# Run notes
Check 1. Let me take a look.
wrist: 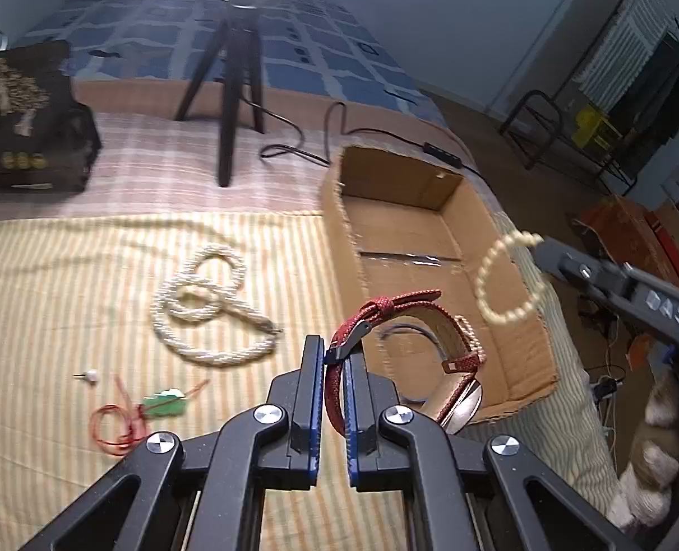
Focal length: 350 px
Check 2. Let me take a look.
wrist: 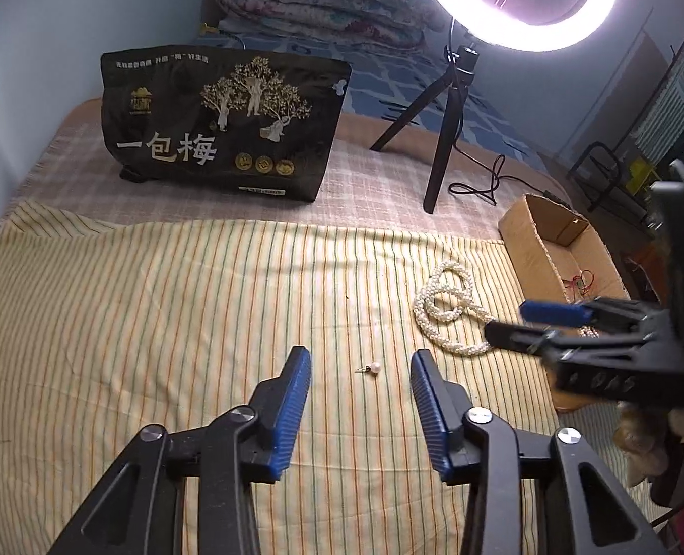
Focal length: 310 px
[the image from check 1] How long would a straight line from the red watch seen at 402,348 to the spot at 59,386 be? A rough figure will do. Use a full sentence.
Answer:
The vector from the red watch seen at 402,348 to the spot at 59,386 has a length of 27 centimeters.
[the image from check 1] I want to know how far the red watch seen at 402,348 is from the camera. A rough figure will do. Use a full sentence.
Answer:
The red watch seen at 402,348 has a depth from the camera of 28 centimeters.
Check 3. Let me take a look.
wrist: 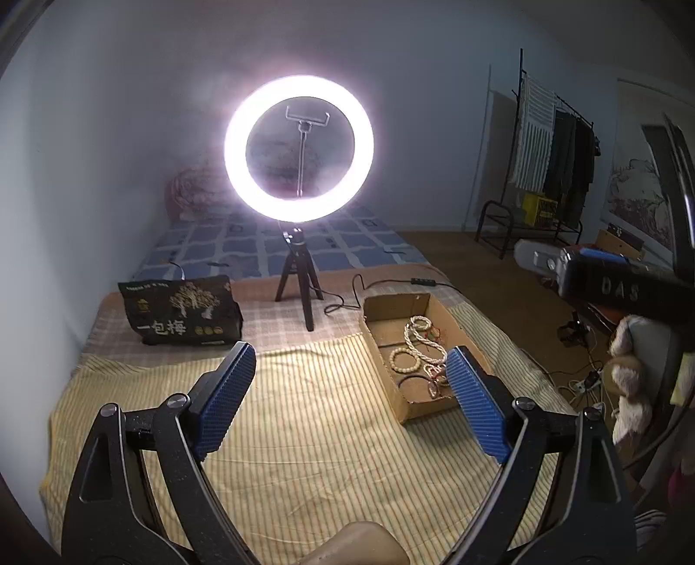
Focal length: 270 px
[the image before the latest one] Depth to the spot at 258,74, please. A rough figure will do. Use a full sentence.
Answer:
The estimated depth of the spot at 258,74 from the camera is 21 centimeters.
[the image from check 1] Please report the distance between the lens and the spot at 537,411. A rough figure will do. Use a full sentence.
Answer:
In camera coordinates, the spot at 537,411 has a depth of 31 centimeters.
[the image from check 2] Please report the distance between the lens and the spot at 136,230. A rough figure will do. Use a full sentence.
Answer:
The spot at 136,230 lies at roughly 23 centimeters from the camera.
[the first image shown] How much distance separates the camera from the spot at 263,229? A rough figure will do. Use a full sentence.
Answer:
Along the camera's viewing axis, the spot at 263,229 is 31 centimeters out.
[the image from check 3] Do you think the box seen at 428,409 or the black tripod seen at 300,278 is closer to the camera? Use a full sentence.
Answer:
When the box seen at 428,409 and the black tripod seen at 300,278 are compared by distance to the camera, the closer is the box.
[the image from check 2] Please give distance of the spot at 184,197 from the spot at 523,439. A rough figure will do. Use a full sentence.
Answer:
distance from the spot at 184,197 to the spot at 523,439 is roughly 32 centimeters
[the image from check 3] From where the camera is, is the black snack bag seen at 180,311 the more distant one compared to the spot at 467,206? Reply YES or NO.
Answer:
NO
